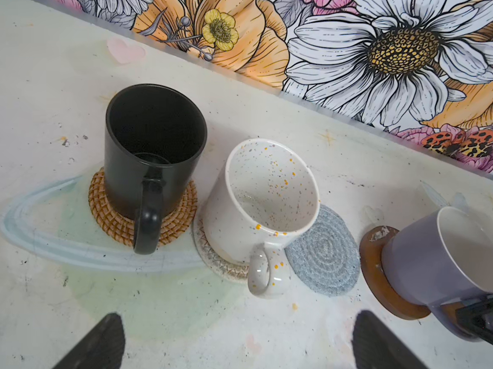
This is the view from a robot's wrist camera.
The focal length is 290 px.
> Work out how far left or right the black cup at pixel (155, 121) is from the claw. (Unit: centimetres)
left 7.8
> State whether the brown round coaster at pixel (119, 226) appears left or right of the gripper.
left
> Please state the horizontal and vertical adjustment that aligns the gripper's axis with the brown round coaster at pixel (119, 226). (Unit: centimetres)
left 11.3, down 8.2
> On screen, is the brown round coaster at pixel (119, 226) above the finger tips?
yes
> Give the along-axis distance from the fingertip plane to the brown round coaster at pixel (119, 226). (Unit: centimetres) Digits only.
16.1
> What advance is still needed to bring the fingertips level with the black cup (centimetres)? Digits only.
20.4
